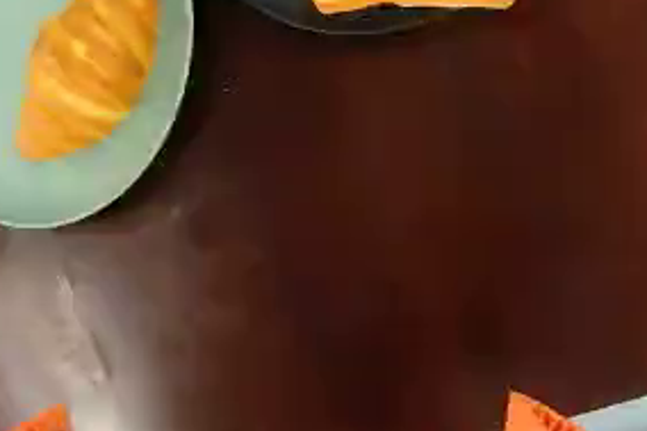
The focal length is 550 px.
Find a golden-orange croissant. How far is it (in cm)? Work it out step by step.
Position in the image: (89, 58)
Opposite edges: (31, 51), (146, 70)
Span in pixels = √((146 - 31)² + (70 - 51)²) = 117 px
Real span ≈ 6.8 cm
Distance from the camera = focal length · real span / span in pixels = 550 · 6.8 / 117 = 32.0 cm
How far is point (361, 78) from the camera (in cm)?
32.0
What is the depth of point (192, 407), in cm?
38.1
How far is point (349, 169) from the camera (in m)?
0.33
